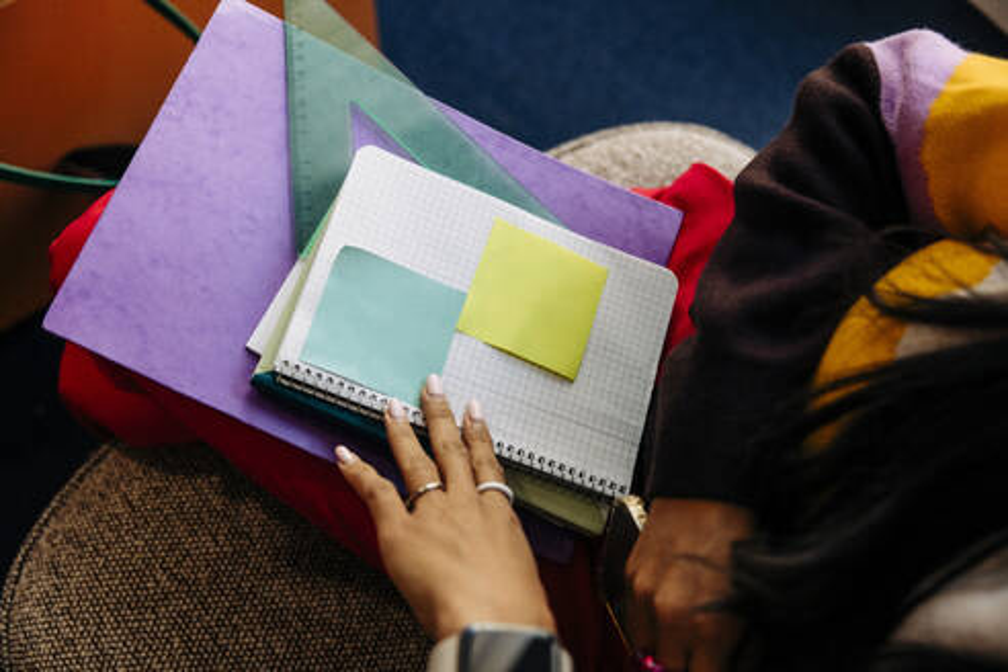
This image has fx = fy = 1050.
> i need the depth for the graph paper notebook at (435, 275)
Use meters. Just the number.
0.638
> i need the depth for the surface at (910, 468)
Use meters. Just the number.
0.532
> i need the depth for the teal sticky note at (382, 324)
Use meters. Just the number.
0.623
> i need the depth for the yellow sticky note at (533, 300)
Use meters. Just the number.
0.650
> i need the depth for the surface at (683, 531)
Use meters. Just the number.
0.596
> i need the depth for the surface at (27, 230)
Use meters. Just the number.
0.928
